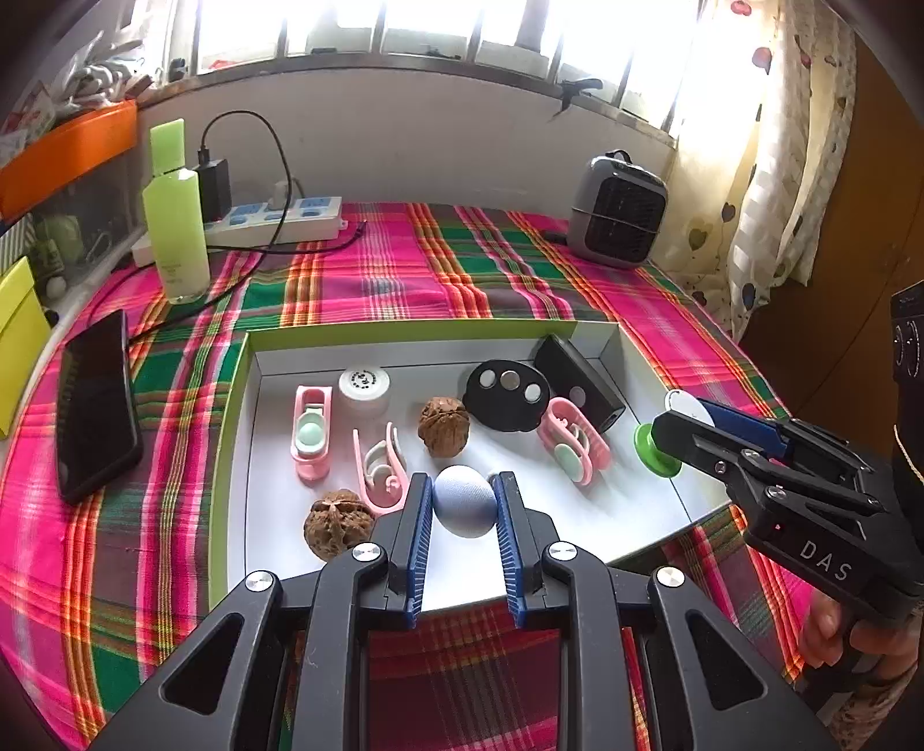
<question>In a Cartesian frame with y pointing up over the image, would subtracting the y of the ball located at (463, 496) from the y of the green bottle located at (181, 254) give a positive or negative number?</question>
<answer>positive</answer>
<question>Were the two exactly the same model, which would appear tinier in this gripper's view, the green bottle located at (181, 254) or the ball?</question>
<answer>the green bottle</answer>
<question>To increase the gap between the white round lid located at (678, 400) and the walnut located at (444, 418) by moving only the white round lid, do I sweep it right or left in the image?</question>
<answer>right</answer>
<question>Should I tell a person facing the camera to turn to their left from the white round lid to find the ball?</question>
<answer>no</answer>
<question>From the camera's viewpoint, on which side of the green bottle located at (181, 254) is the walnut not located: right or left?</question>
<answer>left</answer>
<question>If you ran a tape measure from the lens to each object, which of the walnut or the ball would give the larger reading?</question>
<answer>the walnut</answer>
